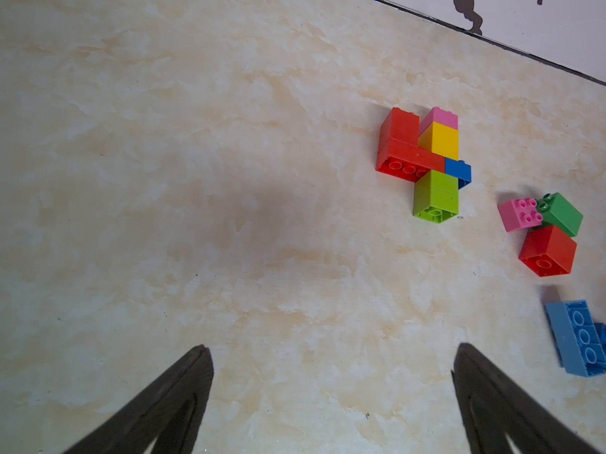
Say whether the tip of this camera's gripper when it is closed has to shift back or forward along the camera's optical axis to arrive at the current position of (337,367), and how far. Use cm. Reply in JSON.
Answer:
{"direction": "forward", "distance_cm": 11.7}

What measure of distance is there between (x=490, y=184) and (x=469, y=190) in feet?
0.113

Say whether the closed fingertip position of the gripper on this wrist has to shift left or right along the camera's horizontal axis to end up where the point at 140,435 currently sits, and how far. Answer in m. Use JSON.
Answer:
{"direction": "left", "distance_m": 0.050}

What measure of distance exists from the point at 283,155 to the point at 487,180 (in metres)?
0.249

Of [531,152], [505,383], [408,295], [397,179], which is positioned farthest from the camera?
[531,152]

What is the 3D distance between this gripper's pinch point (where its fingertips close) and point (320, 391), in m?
0.135

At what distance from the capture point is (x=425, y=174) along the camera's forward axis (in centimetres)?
25.6

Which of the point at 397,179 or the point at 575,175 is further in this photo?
the point at 575,175

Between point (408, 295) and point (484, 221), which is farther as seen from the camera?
point (484, 221)

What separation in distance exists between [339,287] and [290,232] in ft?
0.214

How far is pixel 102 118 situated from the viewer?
244mm

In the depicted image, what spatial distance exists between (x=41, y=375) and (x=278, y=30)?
1.184ft

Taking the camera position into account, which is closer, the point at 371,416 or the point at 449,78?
the point at 371,416

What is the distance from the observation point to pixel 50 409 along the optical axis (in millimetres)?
187

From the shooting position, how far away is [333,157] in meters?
0.267

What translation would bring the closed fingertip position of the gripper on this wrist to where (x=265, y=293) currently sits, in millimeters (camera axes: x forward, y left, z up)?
(126, 40, -5)

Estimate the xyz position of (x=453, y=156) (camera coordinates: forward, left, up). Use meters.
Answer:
(0.254, -0.162, 0.071)

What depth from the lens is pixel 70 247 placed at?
0.213 metres

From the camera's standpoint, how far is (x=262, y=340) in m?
0.212

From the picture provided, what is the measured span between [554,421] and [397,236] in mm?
203

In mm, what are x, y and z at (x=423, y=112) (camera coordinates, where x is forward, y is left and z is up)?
(303, -154, 136)

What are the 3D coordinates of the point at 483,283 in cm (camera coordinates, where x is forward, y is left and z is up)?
(25.3, -19.2, -5.6)

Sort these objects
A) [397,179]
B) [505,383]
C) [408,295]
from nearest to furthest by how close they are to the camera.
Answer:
[505,383]
[408,295]
[397,179]

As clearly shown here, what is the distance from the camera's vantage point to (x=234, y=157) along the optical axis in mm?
251

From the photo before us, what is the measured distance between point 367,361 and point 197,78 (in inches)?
11.96

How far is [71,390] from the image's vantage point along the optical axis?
191mm

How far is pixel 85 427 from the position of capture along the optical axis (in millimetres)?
187
